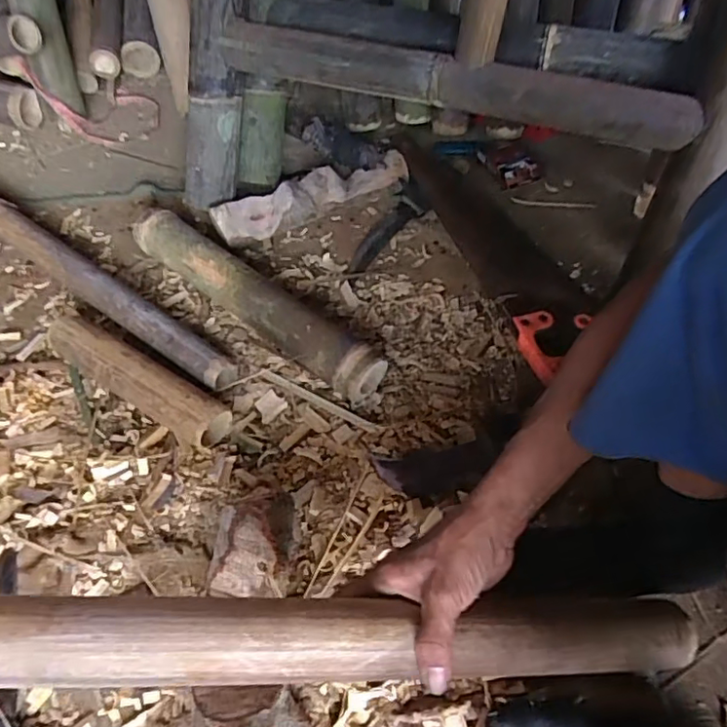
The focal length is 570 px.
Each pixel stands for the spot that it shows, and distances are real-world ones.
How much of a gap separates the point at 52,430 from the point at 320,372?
1.077 ft

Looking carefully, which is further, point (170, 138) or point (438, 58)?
point (170, 138)

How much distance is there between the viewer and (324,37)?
0.727 meters

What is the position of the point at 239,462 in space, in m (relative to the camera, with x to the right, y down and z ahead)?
(-0.142, 0.113, 0.655)

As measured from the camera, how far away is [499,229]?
0.856 meters

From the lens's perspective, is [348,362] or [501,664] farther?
[348,362]

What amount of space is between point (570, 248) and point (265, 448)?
52.2 centimetres

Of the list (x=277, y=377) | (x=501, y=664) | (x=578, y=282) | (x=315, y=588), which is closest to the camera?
(x=501, y=664)

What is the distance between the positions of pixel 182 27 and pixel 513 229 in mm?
634

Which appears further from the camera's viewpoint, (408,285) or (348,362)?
(408,285)

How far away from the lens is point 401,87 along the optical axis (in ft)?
2.316

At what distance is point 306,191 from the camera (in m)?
0.861

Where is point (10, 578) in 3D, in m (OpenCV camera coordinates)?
(-0.357, 0.217, 0.578)

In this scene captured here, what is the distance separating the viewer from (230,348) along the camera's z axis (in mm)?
742

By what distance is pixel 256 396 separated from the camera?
70.3 centimetres

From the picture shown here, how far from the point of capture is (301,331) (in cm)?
68.0

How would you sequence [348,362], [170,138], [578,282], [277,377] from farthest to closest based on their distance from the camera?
[170,138] → [578,282] → [277,377] → [348,362]

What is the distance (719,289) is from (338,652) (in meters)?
0.328

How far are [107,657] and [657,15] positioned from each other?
4.320 feet

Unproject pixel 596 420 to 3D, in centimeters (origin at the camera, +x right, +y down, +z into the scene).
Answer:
(15.6, 3.8, 38.2)

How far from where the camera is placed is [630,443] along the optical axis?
1.288 ft

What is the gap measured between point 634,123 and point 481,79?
181 millimetres

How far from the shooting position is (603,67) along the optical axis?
0.693m
